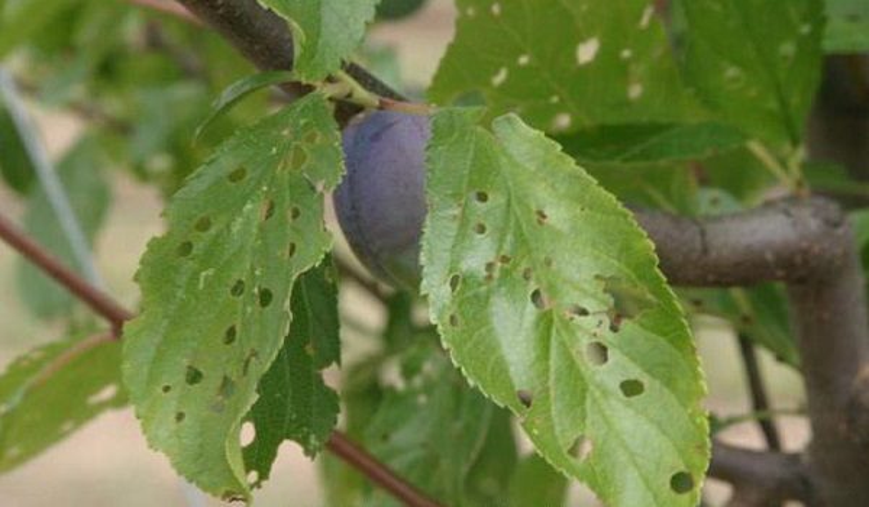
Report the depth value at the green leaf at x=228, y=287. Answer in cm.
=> 55.6 cm
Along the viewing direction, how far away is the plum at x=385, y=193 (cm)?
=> 59.8 cm
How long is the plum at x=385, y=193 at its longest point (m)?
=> 0.039 m
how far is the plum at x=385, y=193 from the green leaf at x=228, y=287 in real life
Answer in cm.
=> 5.7 cm
